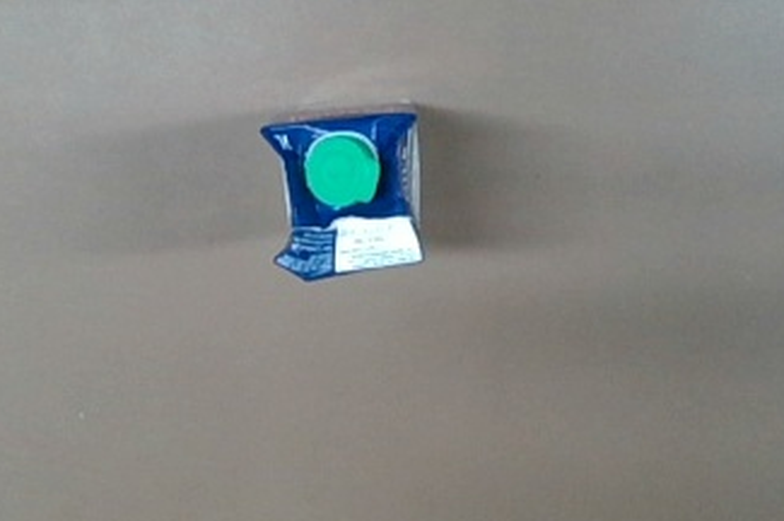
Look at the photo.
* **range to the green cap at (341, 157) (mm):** 410
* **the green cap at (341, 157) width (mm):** 34
